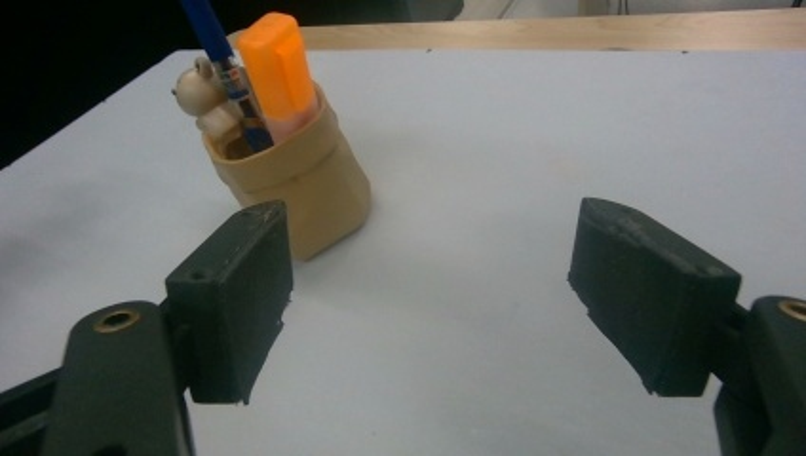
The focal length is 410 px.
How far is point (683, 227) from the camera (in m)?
0.194
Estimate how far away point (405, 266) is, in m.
0.220
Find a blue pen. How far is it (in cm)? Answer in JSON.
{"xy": [253, 137], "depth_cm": 21.9}
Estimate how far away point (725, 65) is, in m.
0.266
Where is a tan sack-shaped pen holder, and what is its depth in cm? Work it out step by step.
Pixel: (307, 173)
Endpoints: (241, 204), (350, 150)
Size in the image = √((350 − 241)² + (204 − 150)²) = 122 px
Real size ≈ 6.2 cm
Distance from the camera = focal length × real size ÷ size in the image = 410 × 6.2 ÷ 122 = 20.8 cm
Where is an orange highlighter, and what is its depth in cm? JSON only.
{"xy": [270, 42], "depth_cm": 15.9}
